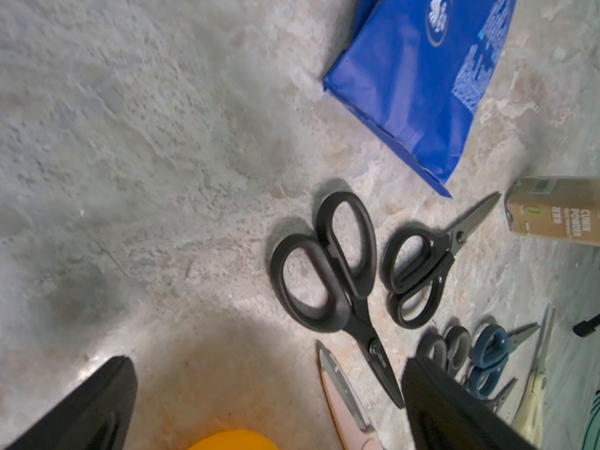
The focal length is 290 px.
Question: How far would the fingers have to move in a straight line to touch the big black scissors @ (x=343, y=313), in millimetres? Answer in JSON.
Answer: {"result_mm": 79}

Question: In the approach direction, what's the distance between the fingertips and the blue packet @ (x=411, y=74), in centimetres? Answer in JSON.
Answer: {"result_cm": 10.9}

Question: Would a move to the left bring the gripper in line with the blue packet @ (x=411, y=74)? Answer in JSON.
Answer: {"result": false}

